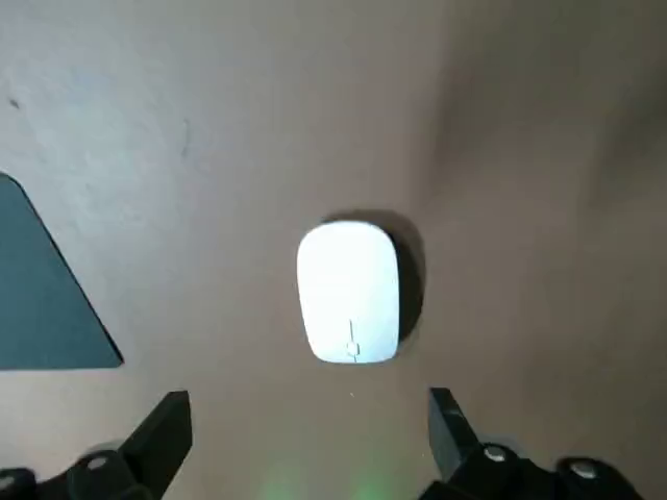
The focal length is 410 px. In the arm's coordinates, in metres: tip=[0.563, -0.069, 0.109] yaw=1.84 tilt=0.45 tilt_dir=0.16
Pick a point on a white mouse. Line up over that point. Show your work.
White mouse: pixel (346, 259)
Where the gripper would land: (327, 259)
Error right in the picture ≈ 0.010 m
Error up in the picture ≈ 0.000 m
Picture right, in the arm's axes = (cos(yaw), sin(yaw)) = (cos(1.84), sin(1.84)) = (-0.266, 0.964)
Picture up, in the arm's axes = (-sin(yaw), cos(yaw)) = (-0.964, -0.266)
Move = error right * picture right + error up * picture up = 0.010 * (-0.266, 0.964) + 0.000 * (-0.964, -0.266) = (-0.003, 0.010) m
Goal = tip + move = (0.563, -0.069) + (-0.003, 0.010) = (0.560, -0.059) m
Distance to move = sqrt((-0.003)^2 + 0.010^2) = 0.010 m
Lined up before moving (within 0.02 m)? 0.010 < 0.02, so yes
